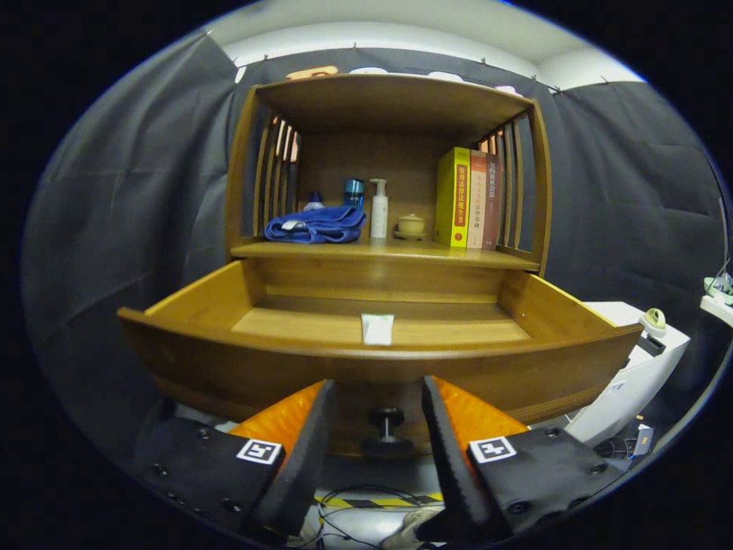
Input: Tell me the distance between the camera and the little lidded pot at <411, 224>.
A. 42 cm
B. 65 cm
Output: B
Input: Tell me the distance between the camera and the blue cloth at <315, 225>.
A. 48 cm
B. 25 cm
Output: A
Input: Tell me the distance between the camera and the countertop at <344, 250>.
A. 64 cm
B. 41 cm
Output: B
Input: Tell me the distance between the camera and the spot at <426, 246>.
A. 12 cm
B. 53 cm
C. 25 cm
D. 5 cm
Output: B
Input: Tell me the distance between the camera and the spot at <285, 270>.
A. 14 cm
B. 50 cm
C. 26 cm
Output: B
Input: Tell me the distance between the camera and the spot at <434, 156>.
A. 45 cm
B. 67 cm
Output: B
